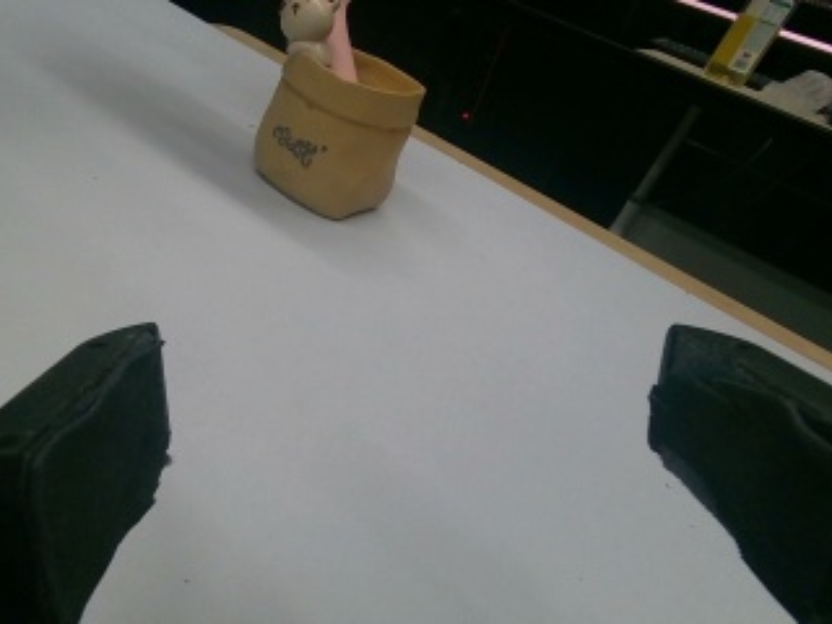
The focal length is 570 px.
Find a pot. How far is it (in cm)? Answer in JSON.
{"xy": [336, 128], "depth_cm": 29.4}
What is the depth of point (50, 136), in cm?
30.6
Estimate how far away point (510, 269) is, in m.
0.34
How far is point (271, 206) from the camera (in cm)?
31.5
